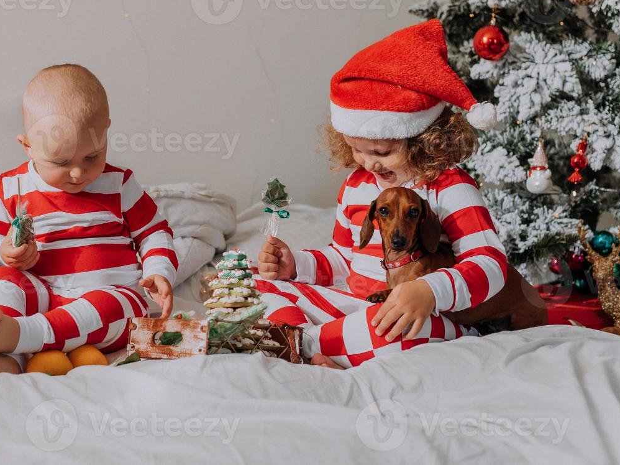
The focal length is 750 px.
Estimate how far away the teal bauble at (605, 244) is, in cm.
192.6
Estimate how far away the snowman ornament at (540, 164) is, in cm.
191.9
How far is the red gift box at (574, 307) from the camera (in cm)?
196.4
